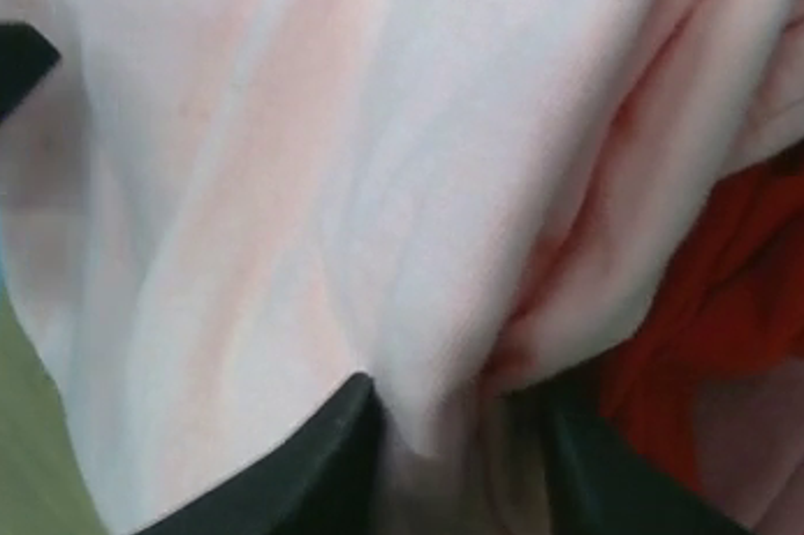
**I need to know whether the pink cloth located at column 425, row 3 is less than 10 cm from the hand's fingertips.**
Yep.

